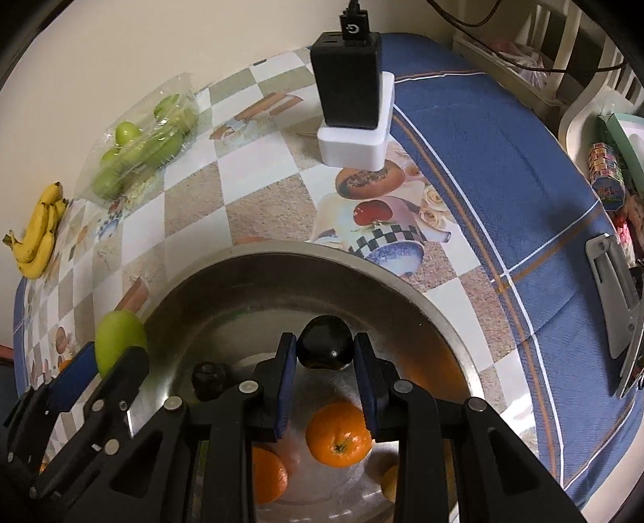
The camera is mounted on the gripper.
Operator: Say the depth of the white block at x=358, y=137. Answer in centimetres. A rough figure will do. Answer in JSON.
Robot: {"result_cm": 16}
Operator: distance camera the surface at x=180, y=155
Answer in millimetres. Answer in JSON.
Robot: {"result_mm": 228}
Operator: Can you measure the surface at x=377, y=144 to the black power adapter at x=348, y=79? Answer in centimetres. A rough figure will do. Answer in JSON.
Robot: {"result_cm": 5}
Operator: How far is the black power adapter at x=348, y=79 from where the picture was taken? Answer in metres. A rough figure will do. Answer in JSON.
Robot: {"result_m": 0.12}
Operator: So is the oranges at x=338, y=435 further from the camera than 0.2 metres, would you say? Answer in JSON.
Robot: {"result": false}
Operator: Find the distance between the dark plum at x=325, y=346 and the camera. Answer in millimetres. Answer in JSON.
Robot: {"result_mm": 108}
